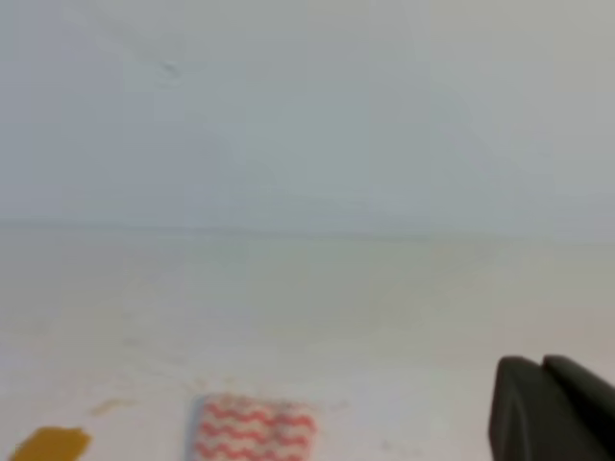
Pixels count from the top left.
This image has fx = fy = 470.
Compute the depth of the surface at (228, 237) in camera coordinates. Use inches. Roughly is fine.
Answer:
Roughly 25 in from the viewpoint.
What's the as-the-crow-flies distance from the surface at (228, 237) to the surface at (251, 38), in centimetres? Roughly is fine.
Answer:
Around 27 cm, point to point.
